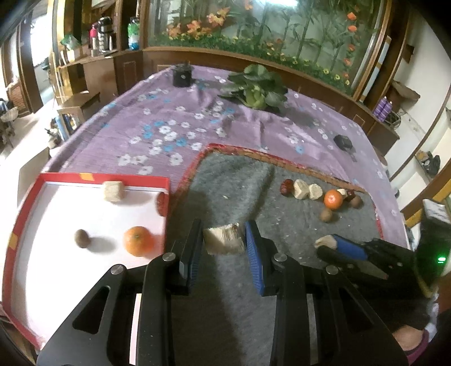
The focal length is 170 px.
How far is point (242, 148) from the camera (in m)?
0.30
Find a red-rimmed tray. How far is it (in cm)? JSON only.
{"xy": [107, 178], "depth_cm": 20.1}
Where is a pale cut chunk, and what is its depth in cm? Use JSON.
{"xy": [223, 238], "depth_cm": 10.8}
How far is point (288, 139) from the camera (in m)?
0.35
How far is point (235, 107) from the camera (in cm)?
41.2
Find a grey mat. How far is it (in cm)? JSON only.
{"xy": [225, 191], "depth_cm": 24.4}
